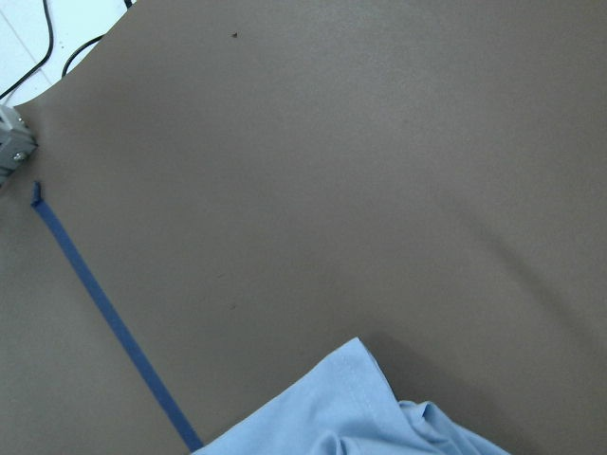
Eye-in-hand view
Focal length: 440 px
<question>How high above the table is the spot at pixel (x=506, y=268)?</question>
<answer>0.0 cm.</answer>
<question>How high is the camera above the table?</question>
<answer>25.0 cm.</answer>
